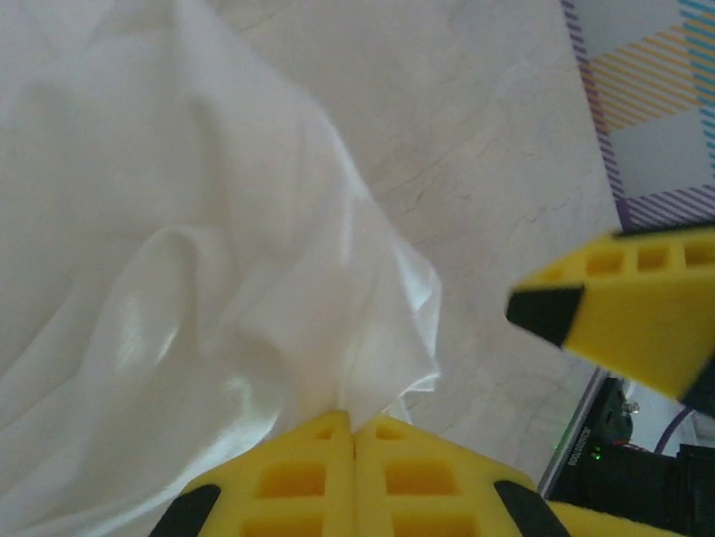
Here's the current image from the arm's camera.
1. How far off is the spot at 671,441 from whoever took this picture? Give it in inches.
20.9 in
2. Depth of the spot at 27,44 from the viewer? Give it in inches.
5.6 in
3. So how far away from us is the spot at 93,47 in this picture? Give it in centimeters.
15.3 cm
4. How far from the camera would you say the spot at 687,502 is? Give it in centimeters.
30.7 cm
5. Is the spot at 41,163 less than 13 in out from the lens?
yes
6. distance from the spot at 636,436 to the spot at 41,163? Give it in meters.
0.573 m
